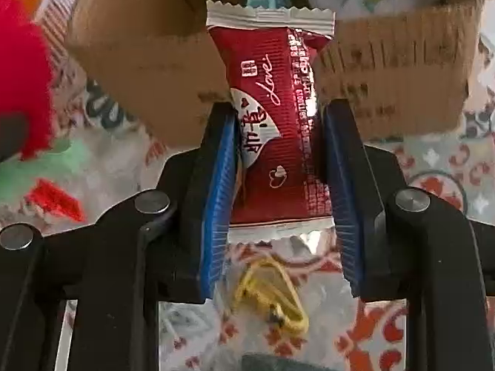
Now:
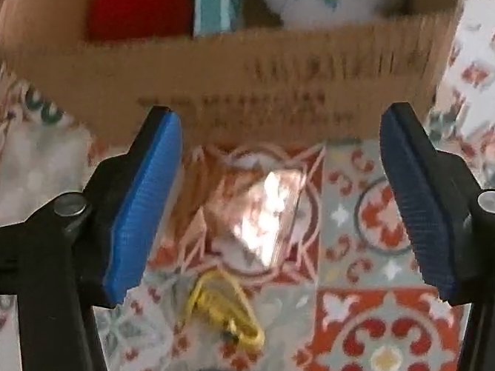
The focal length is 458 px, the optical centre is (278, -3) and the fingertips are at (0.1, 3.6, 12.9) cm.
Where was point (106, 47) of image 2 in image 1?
[174, 40]
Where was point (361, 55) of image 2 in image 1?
[398, 43]
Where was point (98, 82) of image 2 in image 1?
[165, 75]
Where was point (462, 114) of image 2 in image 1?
out of view
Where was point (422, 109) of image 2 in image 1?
[455, 106]
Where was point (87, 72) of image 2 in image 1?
[155, 66]
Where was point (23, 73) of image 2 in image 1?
[92, 71]
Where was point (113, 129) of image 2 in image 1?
[170, 130]
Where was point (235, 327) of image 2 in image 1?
[281, 311]
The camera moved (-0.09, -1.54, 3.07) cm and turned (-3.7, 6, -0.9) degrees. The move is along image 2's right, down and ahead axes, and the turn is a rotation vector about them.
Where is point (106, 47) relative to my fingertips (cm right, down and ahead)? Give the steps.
Same point in image 1: (174, 40)
Lens distortion: small
Corrected for the turn = (174, 40) rotated by (3.7, -6, 0.9) degrees = (122, 9)
Disparity in y = 9 − 47 = -38 px
Pixels from centre = 9 − (-3) = 12 px
Depth = (focal length × move down − pixels from centre × move ahead) ÷ disparity = (458 × (-1.54) − 12 × 3.07) ÷ (-38) = (-705.32 − 36.84) ÷ (-38) = -742.16 ÷ (-38) = 19.5 cm
Right of the camera ≈ -7.8 cm
Down from the camera ≈ 2.3 cm
From the fingertips = (right, down, depth) − fingertips = (-7.8, 2.3, 19.5) − (0.1, 3.6, 12.9) = (-7.9, -1.3, 6.6) cm
If I closed now, would that point be between the fingertips? no
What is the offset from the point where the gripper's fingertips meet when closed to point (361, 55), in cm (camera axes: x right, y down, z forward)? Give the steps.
Same point in image 1: (398, 43)
Lens distortion: small
Corrected for the turn = (398, 43) rotated by (3.7, -6, 0.9) degrees = (347, 14)
Disparity in y = 14 − 55 = -41 px
Pixels from centre = 14 − (-3) = 17 px
Depth = (focal length × move down − pixels from centre × move ahead) ÷ disparity = (458 × (-1.54) − 17 × 3.07) ÷ (-41) = (-705.32 − 52.19) ÷ (-41) = -757.51 ÷ (-41) = 18.5 cm
Right of the camera = (x − centre x) × depth ÷ focal length = (361 − 278) × 18.5 ÷ 458 = 3.4 cm
Down from the camera = (y − centre y) × depth ÷ focal length = (55 − (-3)) × 18.5 ÷ 458 = 2.3 cm
From the fingertips = (right, down, depth) − fingertips = (3.4, 2.3, 18.5) − (0.1, 3.6, 12.9) = (3.3, -1.3, 5.6) cm
If I closed now, would that point be between the fingertips? no
